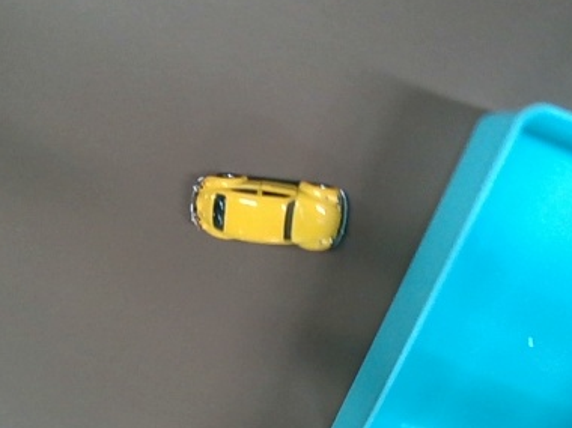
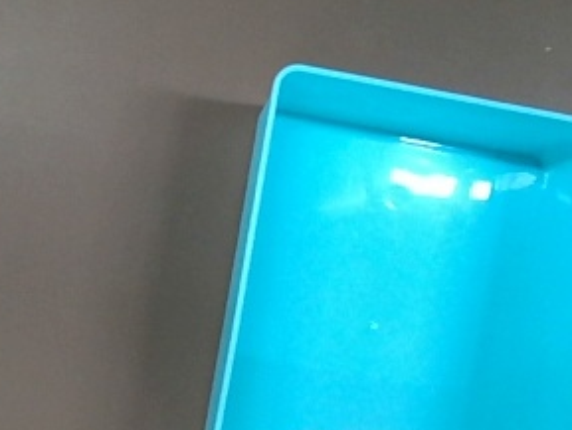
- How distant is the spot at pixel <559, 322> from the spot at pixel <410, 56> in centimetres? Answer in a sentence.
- The real-world distance between the spot at pixel <410, 56> and the spot at pixel <559, 322> is approximately 21.7 centimeters.
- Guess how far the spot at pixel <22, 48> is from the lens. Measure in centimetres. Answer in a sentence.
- Relative to the camera, the spot at pixel <22, 48> sits at a depth of 53.8 centimeters.
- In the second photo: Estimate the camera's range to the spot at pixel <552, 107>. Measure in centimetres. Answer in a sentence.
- The camera sees the spot at pixel <552, 107> at a depth of 62.0 centimeters.
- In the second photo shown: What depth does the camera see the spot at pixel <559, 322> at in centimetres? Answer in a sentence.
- From where the picture was taken, the spot at pixel <559, 322> is about 53.6 centimeters away.
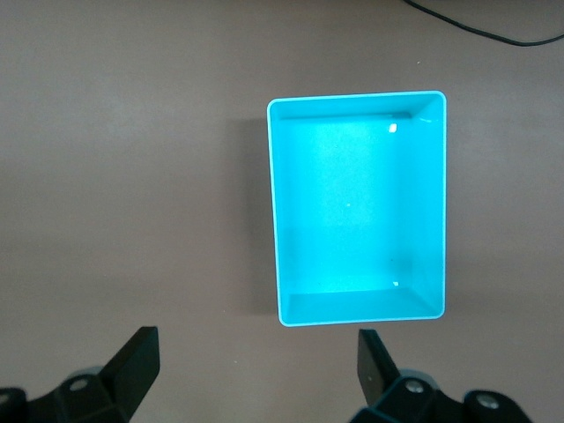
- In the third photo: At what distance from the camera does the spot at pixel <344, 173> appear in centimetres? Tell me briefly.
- The spot at pixel <344, 173> sits 55.9 centimeters from the camera.
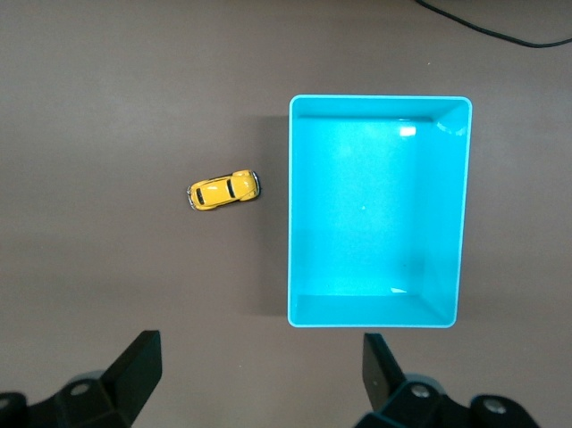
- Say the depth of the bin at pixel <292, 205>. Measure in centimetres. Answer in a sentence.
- The camera is separated from the bin at pixel <292, 205> by 46.9 centimeters.
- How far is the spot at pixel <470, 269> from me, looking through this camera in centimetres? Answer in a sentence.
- The camera sees the spot at pixel <470, 269> at a depth of 58.0 centimeters.
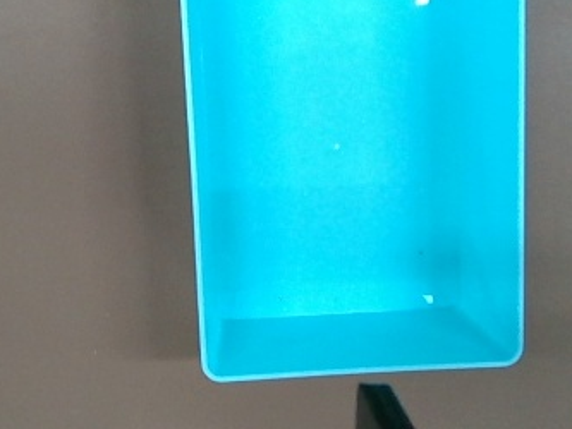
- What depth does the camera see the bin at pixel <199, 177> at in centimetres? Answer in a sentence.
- The bin at pixel <199, 177> lies at roughly 49.1 centimeters from the camera.
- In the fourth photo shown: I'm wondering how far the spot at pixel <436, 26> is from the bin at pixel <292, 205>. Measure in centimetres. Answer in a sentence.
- The bin at pixel <292, 205> and the spot at pixel <436, 26> sit about 36.3 centimeters from each other.
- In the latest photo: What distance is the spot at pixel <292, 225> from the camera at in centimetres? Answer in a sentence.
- The camera depth at the spot at pixel <292, 225> is 58.5 centimeters.
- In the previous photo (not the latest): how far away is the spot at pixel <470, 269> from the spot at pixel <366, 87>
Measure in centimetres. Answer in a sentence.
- The distance of the spot at pixel <366, 87> from the spot at pixel <470, 269> is about 34.8 centimeters.
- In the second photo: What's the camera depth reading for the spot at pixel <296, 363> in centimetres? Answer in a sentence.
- The camera sees the spot at pixel <296, 363> at a depth of 57.5 centimeters.
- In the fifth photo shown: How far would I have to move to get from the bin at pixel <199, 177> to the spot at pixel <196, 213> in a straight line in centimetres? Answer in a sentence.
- The bin at pixel <199, 177> and the spot at pixel <196, 213> sit about 3.8 centimeters from each other.
